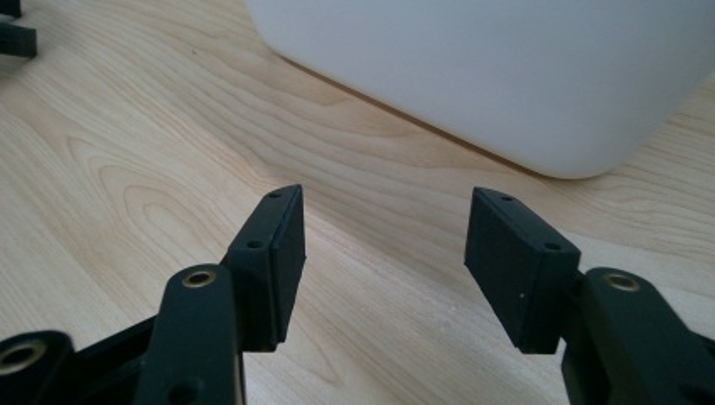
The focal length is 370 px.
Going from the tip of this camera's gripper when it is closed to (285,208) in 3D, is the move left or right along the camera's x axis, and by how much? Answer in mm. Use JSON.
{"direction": "left", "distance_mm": 26}

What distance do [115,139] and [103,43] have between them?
0.119 m

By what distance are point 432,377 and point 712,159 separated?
0.580 feet

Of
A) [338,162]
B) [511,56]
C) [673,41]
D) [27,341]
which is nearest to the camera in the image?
[27,341]

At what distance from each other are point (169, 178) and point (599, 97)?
0.740ft

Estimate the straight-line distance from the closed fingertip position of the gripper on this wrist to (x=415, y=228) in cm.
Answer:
7.8

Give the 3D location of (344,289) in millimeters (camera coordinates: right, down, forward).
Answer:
(-6, 42, 177)

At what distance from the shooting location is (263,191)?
8.28 inches

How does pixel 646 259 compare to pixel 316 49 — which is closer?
pixel 646 259

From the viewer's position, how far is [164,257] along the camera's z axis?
198 millimetres

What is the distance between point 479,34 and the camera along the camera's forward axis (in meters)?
0.145

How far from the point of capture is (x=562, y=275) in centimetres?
7.4

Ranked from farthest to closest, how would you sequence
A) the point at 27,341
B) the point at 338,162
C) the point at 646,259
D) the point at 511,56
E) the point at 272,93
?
the point at 272,93, the point at 338,162, the point at 646,259, the point at 511,56, the point at 27,341

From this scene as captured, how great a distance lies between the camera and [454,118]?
0.189 meters

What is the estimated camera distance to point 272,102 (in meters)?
0.244

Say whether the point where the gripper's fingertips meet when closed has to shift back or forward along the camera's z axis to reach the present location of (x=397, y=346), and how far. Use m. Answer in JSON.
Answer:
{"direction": "forward", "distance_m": 0.049}

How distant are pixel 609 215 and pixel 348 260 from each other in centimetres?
12.9

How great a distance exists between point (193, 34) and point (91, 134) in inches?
4.30

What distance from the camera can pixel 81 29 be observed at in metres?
0.321

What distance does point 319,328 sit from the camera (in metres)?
0.169

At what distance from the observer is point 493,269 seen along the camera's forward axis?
0.299ft

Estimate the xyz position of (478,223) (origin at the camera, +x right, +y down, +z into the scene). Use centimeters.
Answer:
(3.3, 0.6, 10.1)

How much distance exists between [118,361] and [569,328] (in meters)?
0.085

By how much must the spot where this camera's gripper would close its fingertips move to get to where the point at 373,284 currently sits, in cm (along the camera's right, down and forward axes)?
(-0.1, 3.3, 6.4)

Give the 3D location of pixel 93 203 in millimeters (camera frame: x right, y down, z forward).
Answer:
(-161, 1, 223)

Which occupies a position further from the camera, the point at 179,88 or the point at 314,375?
the point at 179,88
